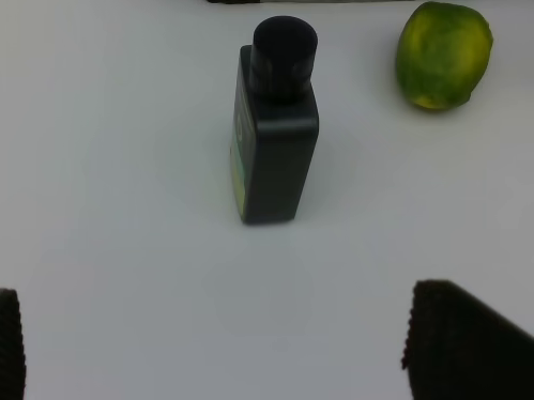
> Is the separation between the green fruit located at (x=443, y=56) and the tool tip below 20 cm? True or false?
False.
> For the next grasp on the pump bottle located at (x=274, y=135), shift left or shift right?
Right for the pump bottle located at (x=274, y=135).
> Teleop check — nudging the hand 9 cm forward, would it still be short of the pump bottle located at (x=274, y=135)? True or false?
True.
